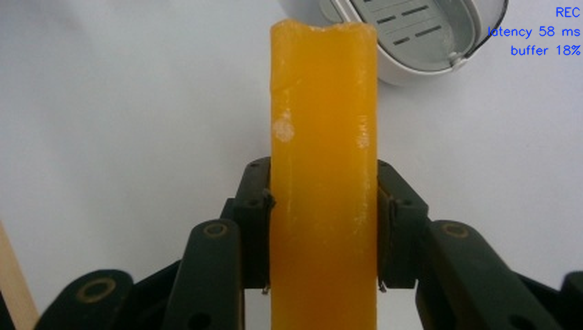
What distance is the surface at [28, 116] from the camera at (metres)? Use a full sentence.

From where the picture was taken, the surface at [28, 116] is about 0.206 meters away.

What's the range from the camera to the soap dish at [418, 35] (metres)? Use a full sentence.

The distance from the camera to the soap dish at [418, 35] is 0.188 meters.

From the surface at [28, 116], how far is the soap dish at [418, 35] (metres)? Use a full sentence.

The distance of the surface at [28, 116] from the soap dish at [418, 35] is about 0.268 meters.

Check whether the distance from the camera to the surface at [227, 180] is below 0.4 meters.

Yes.

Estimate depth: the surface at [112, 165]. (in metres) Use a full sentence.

The surface at [112, 165] appears at a camera distance of 0.205 meters.

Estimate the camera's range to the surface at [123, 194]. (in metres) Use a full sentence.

The surface at [123, 194] is at a depth of 0.203 meters.

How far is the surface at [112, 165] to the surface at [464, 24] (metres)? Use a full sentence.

The surface at [112, 165] and the surface at [464, 24] are 0.250 meters apart.

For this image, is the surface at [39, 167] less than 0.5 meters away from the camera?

Yes.

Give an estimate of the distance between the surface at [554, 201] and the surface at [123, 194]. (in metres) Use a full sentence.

The Euclidean distance from the surface at [554, 201] to the surface at [123, 194] measures 0.301 meters.

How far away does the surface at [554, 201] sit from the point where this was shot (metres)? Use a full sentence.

Measured from the camera, the surface at [554, 201] is 0.210 meters away.

